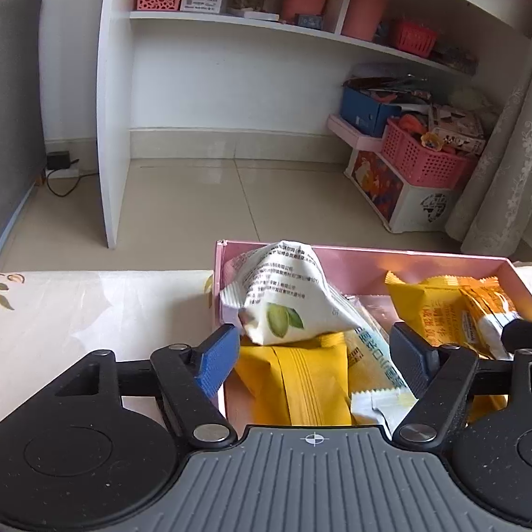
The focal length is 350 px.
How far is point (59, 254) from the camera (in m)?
0.596
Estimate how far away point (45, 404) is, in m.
0.057
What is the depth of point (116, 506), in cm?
3.7
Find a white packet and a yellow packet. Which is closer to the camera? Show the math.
White packet: at (280, 298), depth ≈ 18.3 cm
Yellow packet: at (296, 383), depth ≈ 15.0 cm
Depths: 15.0 < 18.3
Closer to the camera: yellow packet
